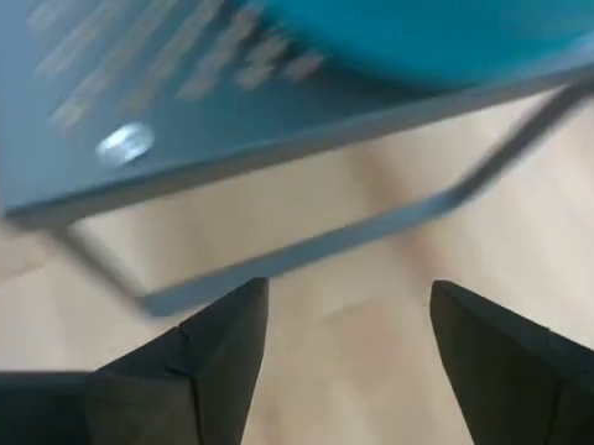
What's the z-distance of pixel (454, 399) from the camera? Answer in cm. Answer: Around 23.5 centimeters.
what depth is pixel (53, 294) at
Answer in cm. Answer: Around 23.0 centimeters.
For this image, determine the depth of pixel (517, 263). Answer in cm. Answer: Around 27.7 centimeters.
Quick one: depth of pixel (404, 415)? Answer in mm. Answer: Around 228 millimeters.
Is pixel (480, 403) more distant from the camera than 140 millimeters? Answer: No.
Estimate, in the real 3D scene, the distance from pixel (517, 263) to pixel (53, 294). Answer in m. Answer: Around 0.297 meters.
